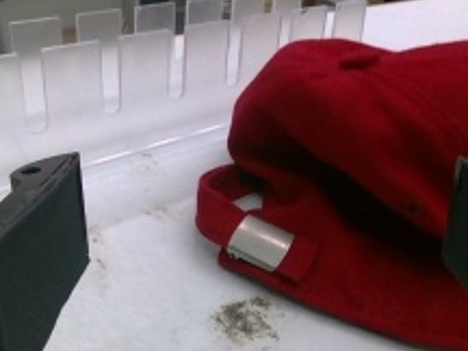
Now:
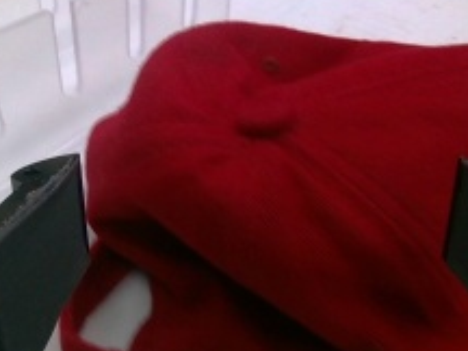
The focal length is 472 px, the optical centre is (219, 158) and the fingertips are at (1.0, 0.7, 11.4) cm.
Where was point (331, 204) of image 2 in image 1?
[393, 100]
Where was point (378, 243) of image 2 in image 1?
[425, 124]
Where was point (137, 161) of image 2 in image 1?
[269, 79]
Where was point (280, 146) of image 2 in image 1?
[364, 72]
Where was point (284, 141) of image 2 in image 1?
[368, 70]
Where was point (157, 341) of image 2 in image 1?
[261, 217]
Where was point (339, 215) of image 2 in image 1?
[397, 106]
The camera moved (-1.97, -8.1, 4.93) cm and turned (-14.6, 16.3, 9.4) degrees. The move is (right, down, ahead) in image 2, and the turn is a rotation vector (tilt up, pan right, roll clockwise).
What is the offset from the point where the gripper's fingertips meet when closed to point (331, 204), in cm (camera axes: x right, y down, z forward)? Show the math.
Same point in image 1: (393, 100)
Lens distortion: small
With the camera's turn undone = (393, 100) rotated by (14.6, -16.3, -9.4) degrees = (237, -39)
Parallax in y = -39 - 204 = -243 px
Pixels from centre = -39 - 158 = -197 px
Depth = (focal length * move down - pixels from centre * move ahead) / parallax = (472 * (-8.1) - (-197) * 4.93) / (-243) = (-3823.2 - (-971.21)) / (-243) = -2851.99 / (-243) = 11.7 cm
Right of the camera = (x - centre x) * depth / focal length = (331 - 219) * 11.7 / 472 = 2.8 cm
Down from the camera = (y - centre y) * depth / focal length = (204 - 158) * 11.7 / 472 = 1.1 cm
Offset = (right, down, depth) - fingertips = (2.8, 1.1, 11.7) - (1.0, 0.7, 11.4) = (1.8, 0.4, 0.3) cm
Between the fingers? yes
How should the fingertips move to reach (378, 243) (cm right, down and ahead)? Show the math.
Same point in image 1: (425, 124)
Lens distortion: small
With the camera's turn undone = (425, 124) rotated by (14.6, -16.3, -9.4) degrees = (269, -17)
Parallax in y = -17 - 243 = -260 px
Pixels from centre = -17 - 158 = -175 px
Depth = (focal length * move down - pixels from centre * move ahead) / parallax = (472 * (-8.1) - (-175) * 4.93) / (-260) = (-3823.2 - (-862.75)) / (-260) = -2960.45 / (-260) = 11.4 cm
Right of the camera = (x - centre x) * depth / focal length = (378 - 219) * 11.4 / 472 = 3.8 cm
Down from the camera = (y - centre y) * depth / focal length = (243 - 158) * 11.4 / 472 = 2.1 cm
Offset = (right, down, depth) - fingertips = (3.8, 2.1, 11.4) - (1.0, 0.7, 11.4) = (2.8, 1.4, 0.0) cm
Between the fingers? maybe
